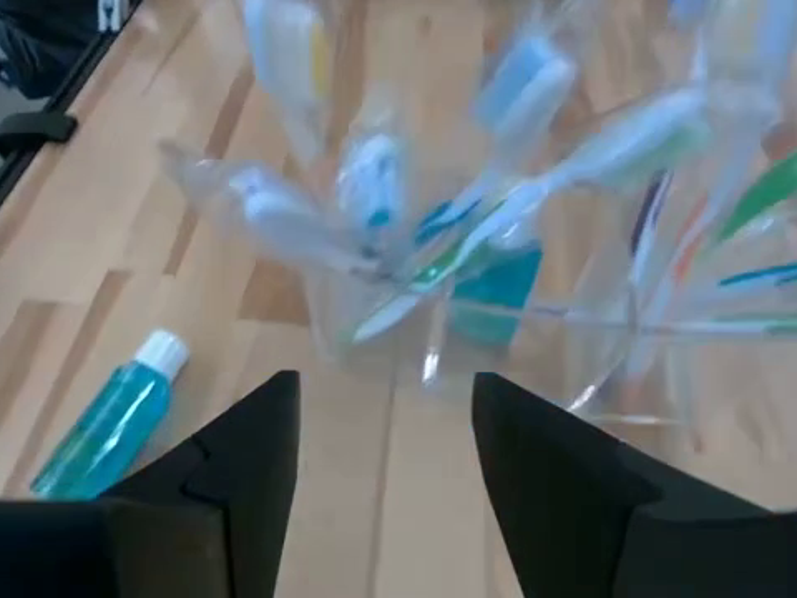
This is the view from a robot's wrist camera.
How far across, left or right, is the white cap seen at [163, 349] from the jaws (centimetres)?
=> left: 9.6
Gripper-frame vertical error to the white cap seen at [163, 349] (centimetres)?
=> down: 6.0
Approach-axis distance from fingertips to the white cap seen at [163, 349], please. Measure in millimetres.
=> 144
